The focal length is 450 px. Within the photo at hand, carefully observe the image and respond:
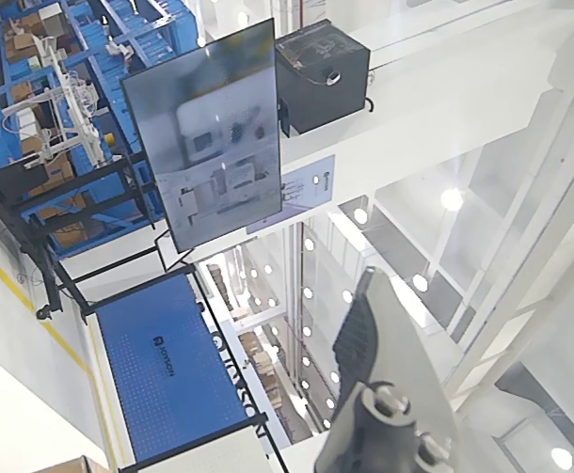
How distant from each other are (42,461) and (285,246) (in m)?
5.302

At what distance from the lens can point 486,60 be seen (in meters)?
4.035

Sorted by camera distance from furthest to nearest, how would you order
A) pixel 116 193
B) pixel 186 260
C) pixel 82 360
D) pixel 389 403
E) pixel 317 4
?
1. pixel 317 4
2. pixel 186 260
3. pixel 82 360
4. pixel 116 193
5. pixel 389 403

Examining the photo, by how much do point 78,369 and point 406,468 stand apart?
354.1cm

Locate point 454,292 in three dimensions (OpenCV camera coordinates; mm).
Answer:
(1807, 634, 5679)

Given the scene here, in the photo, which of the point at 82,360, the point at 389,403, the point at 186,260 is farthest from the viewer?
the point at 186,260

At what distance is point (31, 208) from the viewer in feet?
7.999

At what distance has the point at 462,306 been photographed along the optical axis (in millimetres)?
5609

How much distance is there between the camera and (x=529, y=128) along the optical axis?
4.730 metres

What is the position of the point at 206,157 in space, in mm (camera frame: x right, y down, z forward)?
(-471, -478, 2731)

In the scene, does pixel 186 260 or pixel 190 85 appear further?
pixel 186 260

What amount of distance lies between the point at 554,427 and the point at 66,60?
6213 millimetres

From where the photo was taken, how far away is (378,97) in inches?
153.36

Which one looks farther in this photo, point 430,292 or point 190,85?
point 430,292

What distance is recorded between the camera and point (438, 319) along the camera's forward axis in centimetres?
598.0

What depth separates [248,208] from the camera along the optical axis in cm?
326.3

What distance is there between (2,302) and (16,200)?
63.4 cm

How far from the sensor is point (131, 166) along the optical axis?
2.620 meters

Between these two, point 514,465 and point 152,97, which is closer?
point 152,97

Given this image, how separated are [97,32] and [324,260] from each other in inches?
153.63

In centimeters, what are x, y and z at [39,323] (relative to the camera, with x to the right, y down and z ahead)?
(-156.6, 57.1, 262.8)

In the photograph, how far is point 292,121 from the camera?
3.638 metres

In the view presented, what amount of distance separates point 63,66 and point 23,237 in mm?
1706
